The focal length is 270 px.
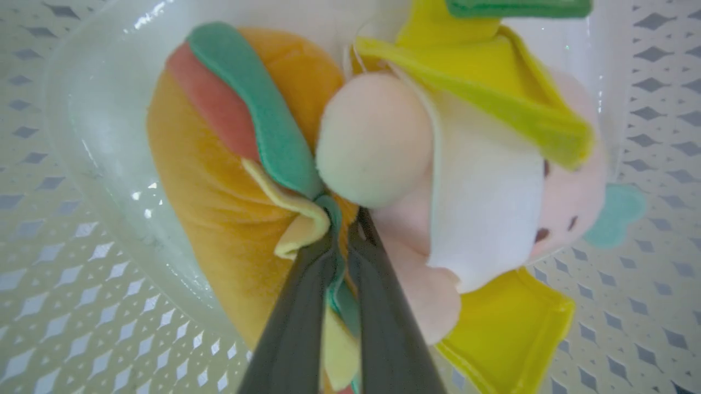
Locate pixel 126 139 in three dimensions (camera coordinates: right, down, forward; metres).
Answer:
(-0.109, -0.034, 0.125)

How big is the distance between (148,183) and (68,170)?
0.117 ft

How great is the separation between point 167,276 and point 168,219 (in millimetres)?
36

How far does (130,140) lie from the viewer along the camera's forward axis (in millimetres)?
126

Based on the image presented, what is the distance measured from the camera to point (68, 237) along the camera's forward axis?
12.5 centimetres

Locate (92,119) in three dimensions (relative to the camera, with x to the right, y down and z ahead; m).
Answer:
(-0.120, -0.042, 0.118)

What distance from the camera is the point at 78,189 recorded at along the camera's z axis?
13.0cm

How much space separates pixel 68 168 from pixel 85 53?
58mm

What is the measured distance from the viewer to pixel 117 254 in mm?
142

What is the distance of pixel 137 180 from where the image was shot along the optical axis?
0.451ft

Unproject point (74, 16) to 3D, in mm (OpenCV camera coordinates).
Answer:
(-110, -77, 97)

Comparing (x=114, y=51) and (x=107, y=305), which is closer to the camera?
(x=114, y=51)

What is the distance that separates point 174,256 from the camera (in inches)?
6.38

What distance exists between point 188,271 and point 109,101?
0.335ft

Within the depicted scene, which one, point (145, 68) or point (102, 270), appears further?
point (102, 270)

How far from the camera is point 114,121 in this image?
0.120 metres

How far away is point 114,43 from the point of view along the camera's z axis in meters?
0.105

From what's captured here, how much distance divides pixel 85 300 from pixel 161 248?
0.043 metres

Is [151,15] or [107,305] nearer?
[151,15]

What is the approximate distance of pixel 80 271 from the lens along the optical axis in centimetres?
12.5

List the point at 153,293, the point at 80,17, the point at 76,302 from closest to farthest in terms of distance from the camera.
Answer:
1. the point at 80,17
2. the point at 76,302
3. the point at 153,293

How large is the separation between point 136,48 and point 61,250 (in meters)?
0.101

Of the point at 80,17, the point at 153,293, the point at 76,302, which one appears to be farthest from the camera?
the point at 153,293
